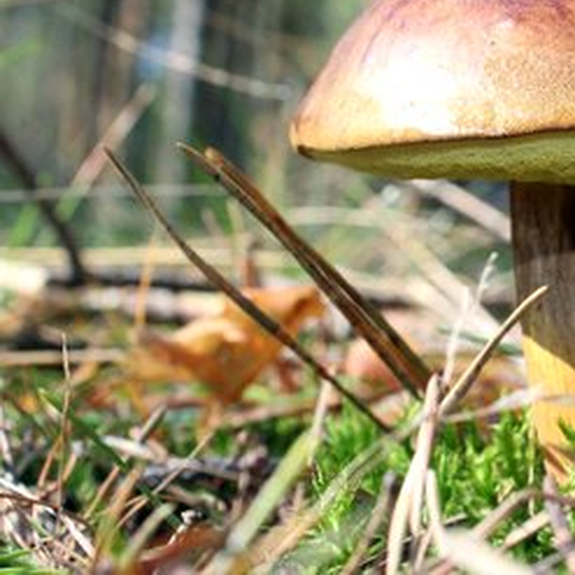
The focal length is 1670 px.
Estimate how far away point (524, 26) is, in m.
0.225
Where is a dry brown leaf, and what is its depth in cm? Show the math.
Location: (224, 343)
Edge pixels: (136, 378), (324, 306)
Size in pixels = √((324 - 136)² + (378 - 306)²) = 201 px
True size ≈ 3.8 cm
Distance = focal length × true size / size in pixels = 1670 × 3.8 / 201 = 31.6 cm
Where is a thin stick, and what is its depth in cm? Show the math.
Location: (240, 299)
Edge pixels: (105, 154), (385, 431)
Size in pixels = √((385 - 105)² + (431 - 154)²) = 394 px
True size ≈ 6.1 cm
Distance = focal length × true size / size in pixels = 1670 × 6.1 / 394 = 25.9 cm
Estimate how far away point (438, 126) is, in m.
0.222
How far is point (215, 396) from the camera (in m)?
0.314
